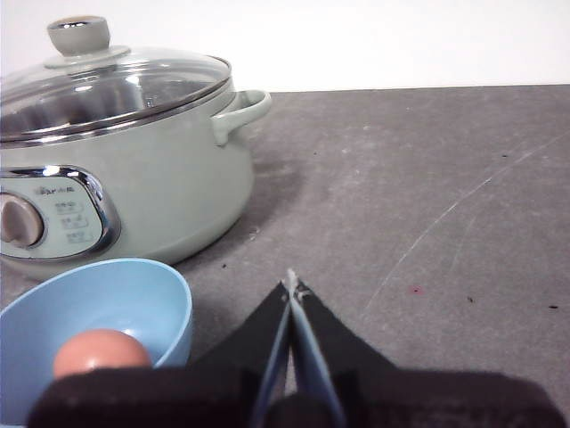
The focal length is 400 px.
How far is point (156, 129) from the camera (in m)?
0.283
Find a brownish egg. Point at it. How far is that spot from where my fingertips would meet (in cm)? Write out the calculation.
Where the fingertips would meet: pixel (291, 290), depth: about 13.4 cm
Brownish egg: pixel (101, 352), depth: about 23.2 cm
Ahead = object depth - fingertip depth = 23.2 - 13.4 = 9.8 cm
Right of the fingertips: about -11.0 cm
Down from the fingertips: about 5.4 cm
Straight-line distance = sqrt(ahead^2 + right^2 + down^2) = sqrt(9.8^2 + (-11.0)^2 + 5.4^2) = 15.7 cm
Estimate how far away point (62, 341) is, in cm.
26.5
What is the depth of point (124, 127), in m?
0.272
